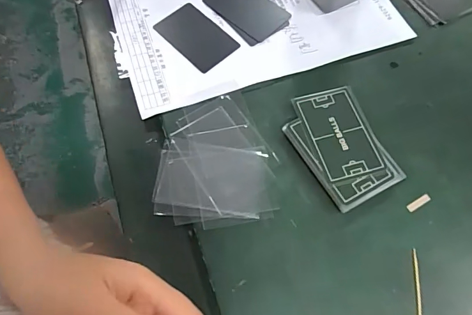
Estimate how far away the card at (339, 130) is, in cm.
33.7
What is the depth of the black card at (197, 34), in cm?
40.6
